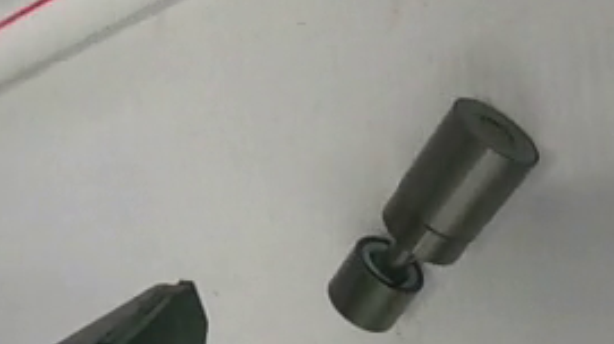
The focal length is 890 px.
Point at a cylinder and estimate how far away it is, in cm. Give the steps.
Position in the image: (476, 155)
Endpoints: (409, 255), (506, 118)
Span in pixels = sqrt((506 - 409)^2 + (255 - 118)^2) = 168 px
Physical span ≈ 4.6 cm
Depth = focal length * physical span / span in pixels = 890 * 4.6 / 168 = 24.4 cm
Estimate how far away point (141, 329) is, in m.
0.118
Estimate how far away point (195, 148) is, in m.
0.304
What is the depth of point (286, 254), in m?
0.290
